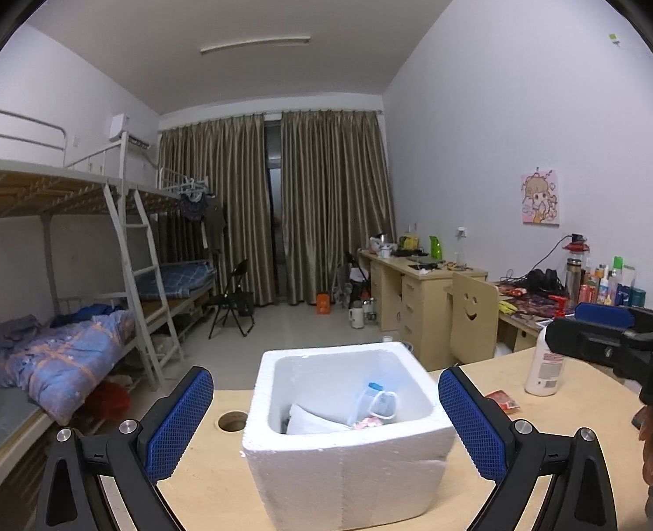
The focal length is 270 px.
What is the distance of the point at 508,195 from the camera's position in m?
1.405

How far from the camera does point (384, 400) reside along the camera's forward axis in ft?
0.955

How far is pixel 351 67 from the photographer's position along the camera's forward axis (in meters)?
2.731

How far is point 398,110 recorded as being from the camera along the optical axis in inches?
117.97

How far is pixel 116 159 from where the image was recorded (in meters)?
2.269

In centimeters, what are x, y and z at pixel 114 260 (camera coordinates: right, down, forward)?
(-235.0, -11.3, 232.2)

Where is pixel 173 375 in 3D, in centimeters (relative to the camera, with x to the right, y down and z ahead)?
(-121.1, 84.2, 175.0)

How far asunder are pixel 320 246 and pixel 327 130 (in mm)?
1655

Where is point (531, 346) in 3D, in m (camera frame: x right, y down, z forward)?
(0.714, 0.259, 0.705)

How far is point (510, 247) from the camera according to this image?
1432 millimetres

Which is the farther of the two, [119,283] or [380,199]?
[380,199]

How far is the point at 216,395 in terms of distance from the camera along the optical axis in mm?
464

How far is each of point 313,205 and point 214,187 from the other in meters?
1.388

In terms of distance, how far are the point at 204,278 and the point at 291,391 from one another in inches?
121.77

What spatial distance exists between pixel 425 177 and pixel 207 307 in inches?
117.95

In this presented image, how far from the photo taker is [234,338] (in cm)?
256.3

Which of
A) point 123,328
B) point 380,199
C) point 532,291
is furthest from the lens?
point 380,199

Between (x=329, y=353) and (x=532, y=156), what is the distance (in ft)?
5.297

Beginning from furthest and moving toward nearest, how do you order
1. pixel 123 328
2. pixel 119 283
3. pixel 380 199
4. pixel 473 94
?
pixel 380 199 > pixel 119 283 > pixel 473 94 > pixel 123 328

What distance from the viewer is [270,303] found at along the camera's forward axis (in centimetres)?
375.2

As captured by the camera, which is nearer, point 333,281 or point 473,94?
point 473,94

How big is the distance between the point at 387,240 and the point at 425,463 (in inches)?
133.02

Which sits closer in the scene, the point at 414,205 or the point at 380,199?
the point at 414,205
